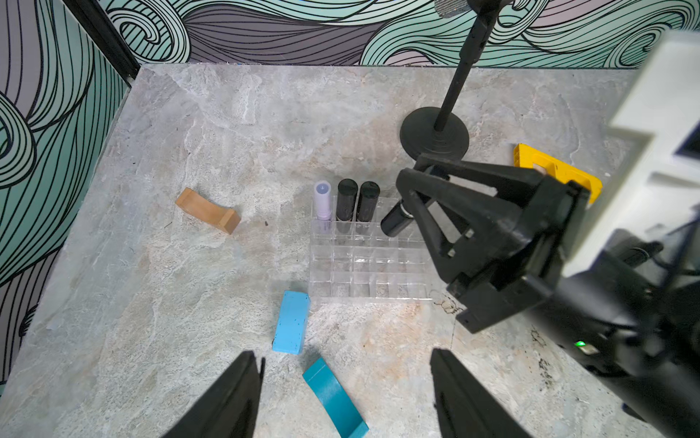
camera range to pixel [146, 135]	38.2 cm
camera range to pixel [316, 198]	24.6 cm
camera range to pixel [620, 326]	12.2 cm
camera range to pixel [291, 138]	39.6 cm
